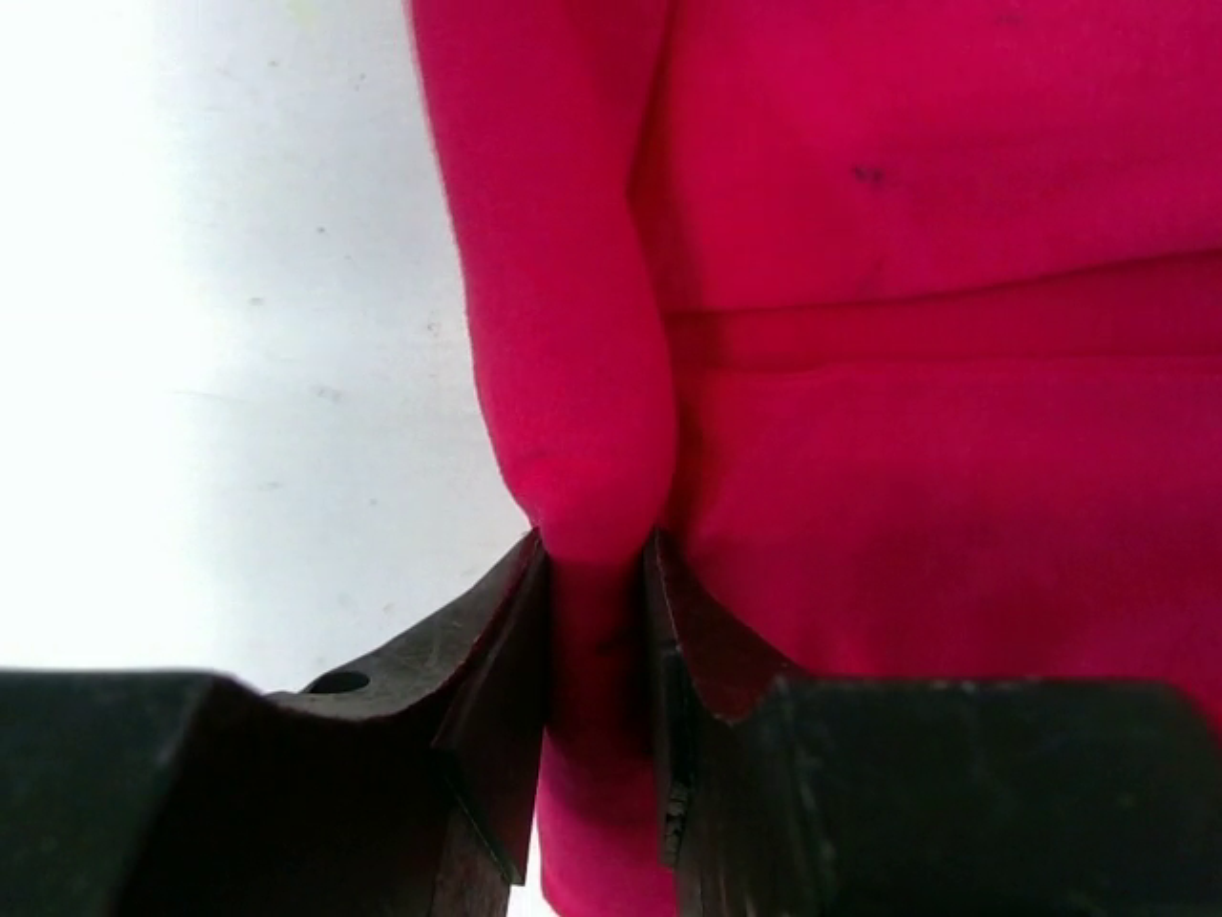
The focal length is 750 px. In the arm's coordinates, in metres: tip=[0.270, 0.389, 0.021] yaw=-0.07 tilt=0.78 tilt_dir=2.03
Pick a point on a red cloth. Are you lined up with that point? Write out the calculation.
Red cloth: at (846, 281)
Going straight down, the gripper lands at: (616, 537)
Gap right in the picture: about 0.043 m
Gap up in the picture: about 0.052 m
Picture right, in the arm's axes = (cos(yaw), sin(yaw)) = (cos(-0.07), sin(-0.07)) = (0.998, -0.070)
Picture up, in the arm's axes = (-sin(yaw), cos(yaw)) = (0.070, 0.998)
Move = gap right * picture right + gap up * picture up = 0.043 * (0.998, -0.070) + 0.052 * (0.070, 0.998) = (0.047, 0.049) m
Goal = tip + move = (0.270, 0.389) + (0.047, 0.049) = (0.317, 0.438) m
Length of the move = sqrt(0.047^2 + 0.049^2) = 0.068 m
Lined up (within 0.02 m)? 0.068 >= 0.02, so no
